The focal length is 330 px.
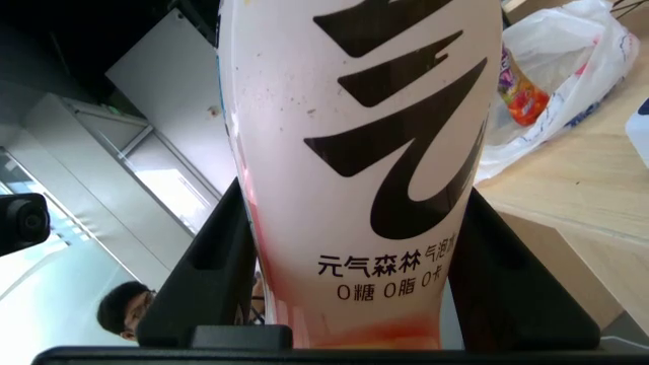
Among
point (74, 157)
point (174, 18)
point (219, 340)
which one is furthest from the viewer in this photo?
point (174, 18)

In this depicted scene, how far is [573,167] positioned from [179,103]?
13.263 feet

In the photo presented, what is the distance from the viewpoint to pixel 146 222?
2.785 metres

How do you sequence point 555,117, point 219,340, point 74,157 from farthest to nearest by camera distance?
1. point 74,157
2. point 555,117
3. point 219,340

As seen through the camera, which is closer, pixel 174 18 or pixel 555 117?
pixel 555 117

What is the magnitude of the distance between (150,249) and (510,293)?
3.149 metres

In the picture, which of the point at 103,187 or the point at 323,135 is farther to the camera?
the point at 103,187

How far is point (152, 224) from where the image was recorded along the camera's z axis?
2793 mm

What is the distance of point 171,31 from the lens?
3746 mm

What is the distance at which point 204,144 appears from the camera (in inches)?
151.55

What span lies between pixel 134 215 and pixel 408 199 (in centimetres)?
316.1

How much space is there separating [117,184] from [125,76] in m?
1.642

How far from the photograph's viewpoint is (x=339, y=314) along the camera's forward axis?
0.086 metres

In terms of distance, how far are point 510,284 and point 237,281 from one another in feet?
0.216

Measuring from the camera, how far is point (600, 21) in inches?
20.01

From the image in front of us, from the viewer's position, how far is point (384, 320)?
88 mm

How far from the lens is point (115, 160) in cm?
275.5

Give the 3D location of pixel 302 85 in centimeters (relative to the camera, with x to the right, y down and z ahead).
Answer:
(-0.4, -1.8, 6.2)

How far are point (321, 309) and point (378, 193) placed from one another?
37 millimetres

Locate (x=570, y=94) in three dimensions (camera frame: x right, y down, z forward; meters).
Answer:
(0.356, -0.129, 0.476)

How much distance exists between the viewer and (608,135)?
0.417 meters

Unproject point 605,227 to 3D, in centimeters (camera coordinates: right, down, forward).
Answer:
(27.2, 4.3, 31.8)

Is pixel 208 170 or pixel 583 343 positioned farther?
pixel 208 170
